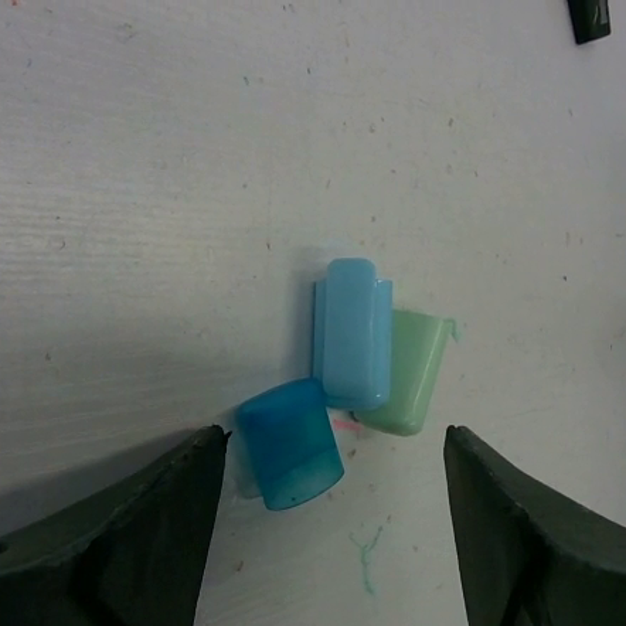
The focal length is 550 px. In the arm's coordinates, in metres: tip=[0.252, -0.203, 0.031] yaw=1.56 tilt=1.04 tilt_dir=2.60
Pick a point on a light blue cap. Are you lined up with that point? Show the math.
Light blue cap: pixel (351, 329)
Going straight down, the gripper lands at: (314, 429)
Error right in the picture: about 0.011 m
Error up in the picture: about 0.029 m
Picture right, in the arm's axes = (cos(yaw), sin(yaw)) = (cos(1.56), sin(1.56)) = (0.011, 1.000)
Picture up, in the arm's axes = (-sin(yaw), cos(yaw)) = (-1.000, 0.011)
Move = error right * picture right + error up * picture up = 0.011 * (0.011, 1.000) + 0.029 * (-1.000, 0.011) = (-0.029, 0.011) m
Target = tip + move = (0.252, -0.203) + (-0.029, 0.011) = (0.223, -0.192) m
Length of the move = sqrt((-0.029)^2 + 0.011^2) = 0.031 m
Lined up (within 0.02 m)? 0.031 >= 0.02, so no
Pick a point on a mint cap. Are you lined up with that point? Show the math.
Mint cap: pixel (407, 371)
Going straight down, the gripper lands at: (314, 429)
Error right in the picture: about 0.034 m
Error up in the picture: about 0.015 m
Picture right, in the arm's axes = (cos(yaw), sin(yaw)) = (cos(1.56), sin(1.56)) = (0.011, 1.000)
Picture up, in the arm's axes = (-sin(yaw), cos(yaw)) = (-1.000, 0.011)
Move = error right * picture right + error up * picture up = 0.034 * (0.011, 1.000) + 0.015 * (-1.000, 0.011) = (-0.015, 0.034) m
Target = tip + move = (0.252, -0.203) + (-0.015, 0.034) = (0.237, -0.169) m
Length of the move = sqrt((-0.015)^2 + 0.034^2) = 0.037 m
Lined up (within 0.02 m)? 0.037 >= 0.02, so no
